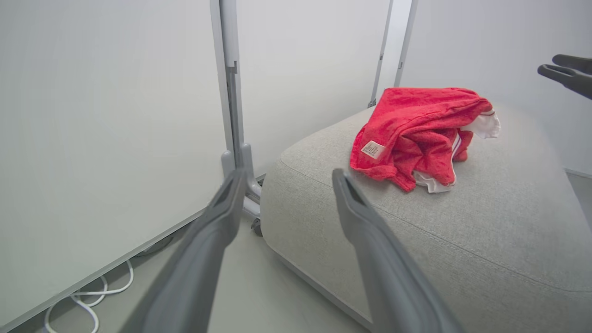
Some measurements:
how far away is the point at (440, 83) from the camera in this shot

1.243 m.

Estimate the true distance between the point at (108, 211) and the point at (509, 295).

0.718 m.

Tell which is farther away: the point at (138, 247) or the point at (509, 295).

The point at (138, 247).

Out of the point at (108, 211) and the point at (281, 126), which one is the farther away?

The point at (281, 126).

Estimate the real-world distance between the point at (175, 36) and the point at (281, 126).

0.474 m.

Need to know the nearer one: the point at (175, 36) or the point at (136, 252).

The point at (175, 36).

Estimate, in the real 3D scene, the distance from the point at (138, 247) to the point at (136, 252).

0.015 m.

